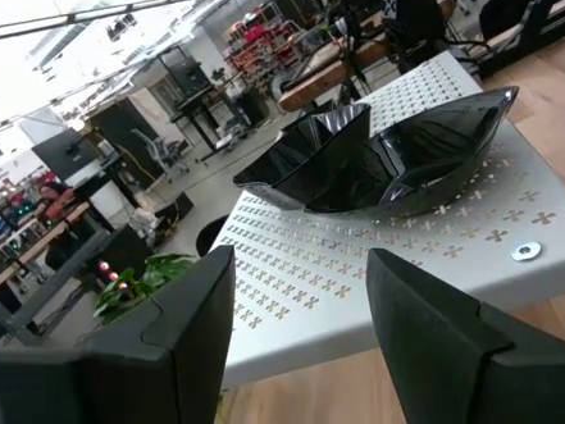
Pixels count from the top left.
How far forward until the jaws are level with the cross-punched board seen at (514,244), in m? Around 0.056 meters
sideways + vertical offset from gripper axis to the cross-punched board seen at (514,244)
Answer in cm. Right by 9.0 centimeters, down by 2.0 centimeters
